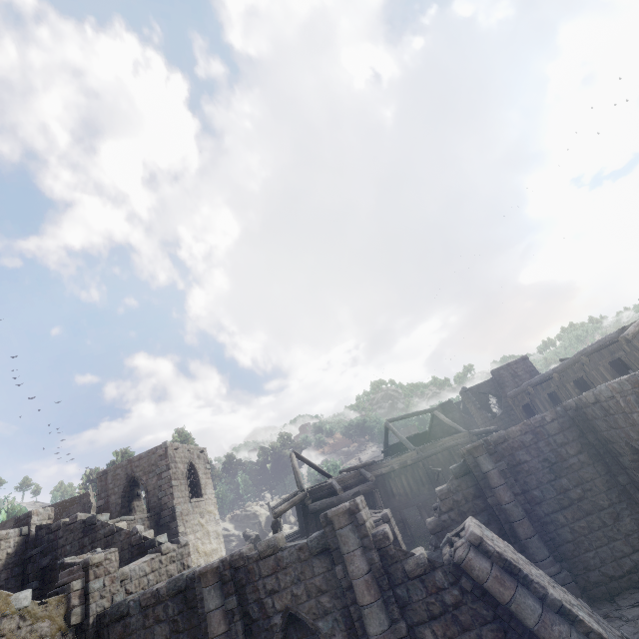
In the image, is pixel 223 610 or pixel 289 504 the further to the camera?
pixel 289 504

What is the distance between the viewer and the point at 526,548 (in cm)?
1205

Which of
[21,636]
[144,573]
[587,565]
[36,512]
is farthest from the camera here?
[36,512]

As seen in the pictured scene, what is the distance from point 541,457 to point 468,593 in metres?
7.25

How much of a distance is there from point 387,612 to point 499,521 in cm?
689

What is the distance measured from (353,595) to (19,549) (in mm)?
20184

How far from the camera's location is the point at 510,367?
32406 millimetres

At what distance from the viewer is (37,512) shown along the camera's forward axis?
747 inches

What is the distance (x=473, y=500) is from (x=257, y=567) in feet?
29.7

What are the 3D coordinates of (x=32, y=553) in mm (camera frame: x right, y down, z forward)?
(-15400, 12561, 17141)

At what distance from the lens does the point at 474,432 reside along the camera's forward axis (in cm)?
2548

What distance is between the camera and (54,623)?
10.1 meters

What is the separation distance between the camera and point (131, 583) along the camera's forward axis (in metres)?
12.9

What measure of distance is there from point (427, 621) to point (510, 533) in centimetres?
600

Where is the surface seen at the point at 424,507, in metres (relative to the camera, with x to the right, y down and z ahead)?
(7.52, 13.44, 22.81)

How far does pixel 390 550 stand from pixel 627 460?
9.53 m

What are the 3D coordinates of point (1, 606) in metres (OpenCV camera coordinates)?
(-9.10, 8.21, 9.14)

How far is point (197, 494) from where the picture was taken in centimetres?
2634

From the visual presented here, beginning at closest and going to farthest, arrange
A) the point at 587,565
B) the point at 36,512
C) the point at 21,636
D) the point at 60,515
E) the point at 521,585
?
the point at 521,585
the point at 21,636
the point at 587,565
the point at 36,512
the point at 60,515

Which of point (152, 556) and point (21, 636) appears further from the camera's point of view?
point (152, 556)

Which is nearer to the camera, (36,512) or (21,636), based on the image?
(21,636)

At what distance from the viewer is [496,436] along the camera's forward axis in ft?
46.1

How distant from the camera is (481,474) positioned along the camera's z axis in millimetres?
13492
